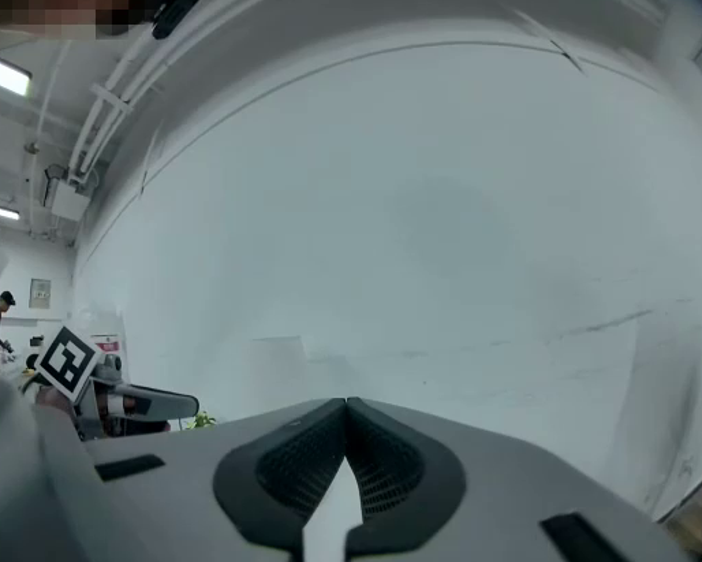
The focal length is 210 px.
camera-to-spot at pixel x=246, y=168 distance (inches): 27.7
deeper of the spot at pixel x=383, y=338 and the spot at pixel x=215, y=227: spot at pixel x=215, y=227
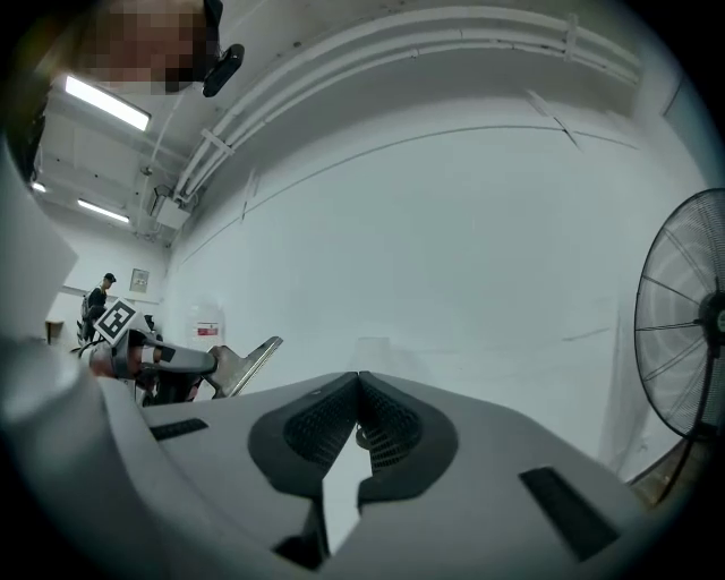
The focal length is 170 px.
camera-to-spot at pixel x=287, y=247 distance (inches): 41.5
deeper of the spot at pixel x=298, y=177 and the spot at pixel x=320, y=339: spot at pixel x=298, y=177
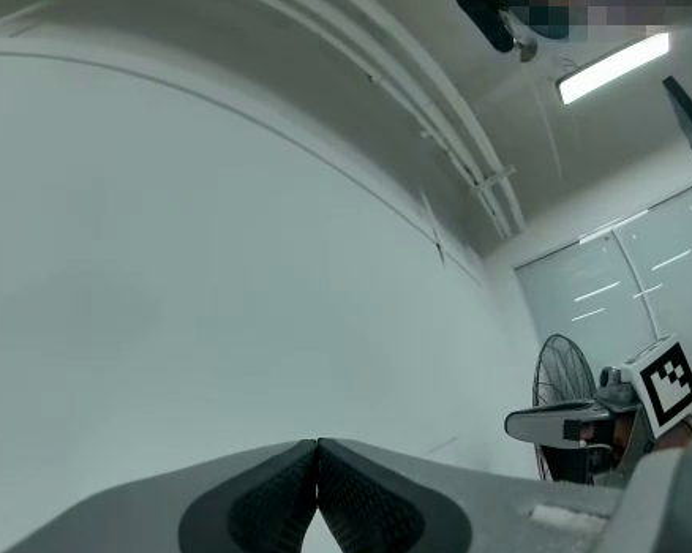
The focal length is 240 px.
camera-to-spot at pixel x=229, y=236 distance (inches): 21.1
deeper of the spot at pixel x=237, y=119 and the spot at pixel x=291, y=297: spot at pixel x=237, y=119
